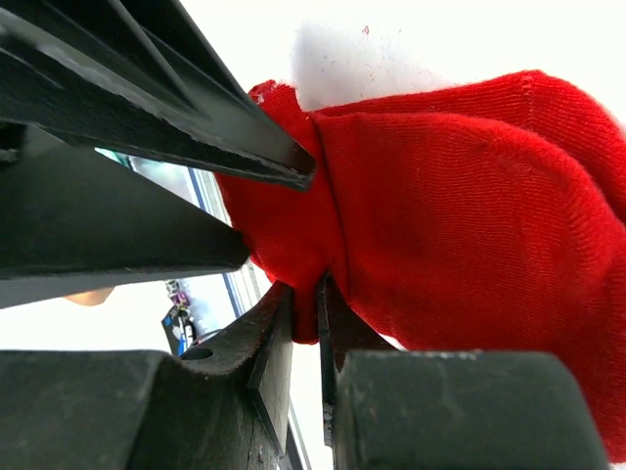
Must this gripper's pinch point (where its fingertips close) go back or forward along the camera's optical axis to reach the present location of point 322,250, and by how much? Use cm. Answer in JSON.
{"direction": "back", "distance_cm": 1.9}

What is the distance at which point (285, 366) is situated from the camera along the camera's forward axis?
11.0 centimetres

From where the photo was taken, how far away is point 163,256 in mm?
108

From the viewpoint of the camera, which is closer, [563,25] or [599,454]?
[599,454]

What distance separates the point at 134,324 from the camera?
947mm

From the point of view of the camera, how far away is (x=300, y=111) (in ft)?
0.392

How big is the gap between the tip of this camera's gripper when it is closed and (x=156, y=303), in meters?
0.895

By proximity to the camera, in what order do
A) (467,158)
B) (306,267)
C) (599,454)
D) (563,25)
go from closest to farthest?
(599,454), (563,25), (467,158), (306,267)

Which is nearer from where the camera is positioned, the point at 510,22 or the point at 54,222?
the point at 510,22

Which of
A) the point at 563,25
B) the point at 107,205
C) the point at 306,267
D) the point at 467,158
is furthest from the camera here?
the point at 306,267

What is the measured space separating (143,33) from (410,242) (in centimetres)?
8.3

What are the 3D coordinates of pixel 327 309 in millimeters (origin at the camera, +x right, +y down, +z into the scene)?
(2, 21, 104)

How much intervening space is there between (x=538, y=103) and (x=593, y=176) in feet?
0.055

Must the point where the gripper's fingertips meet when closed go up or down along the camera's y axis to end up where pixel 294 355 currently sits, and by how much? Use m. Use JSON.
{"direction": "down", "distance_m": 0.069}

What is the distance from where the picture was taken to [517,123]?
0.077 metres

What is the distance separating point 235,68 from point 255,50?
0.091 feet

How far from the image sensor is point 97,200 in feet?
0.353

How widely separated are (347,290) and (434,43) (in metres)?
0.085

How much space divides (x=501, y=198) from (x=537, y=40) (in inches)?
1.22

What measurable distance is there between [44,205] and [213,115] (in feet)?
0.164

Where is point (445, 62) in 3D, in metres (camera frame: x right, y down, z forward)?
(0.028, -0.039, 0.087)

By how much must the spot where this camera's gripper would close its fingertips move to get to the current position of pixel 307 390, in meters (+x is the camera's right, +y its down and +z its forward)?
(-0.004, 0.095, 0.127)

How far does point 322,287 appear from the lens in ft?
0.416

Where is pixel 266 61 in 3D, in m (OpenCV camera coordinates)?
(-0.022, -0.070, 0.156)

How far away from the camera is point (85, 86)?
6.1 cm

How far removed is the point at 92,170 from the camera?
0.114 meters
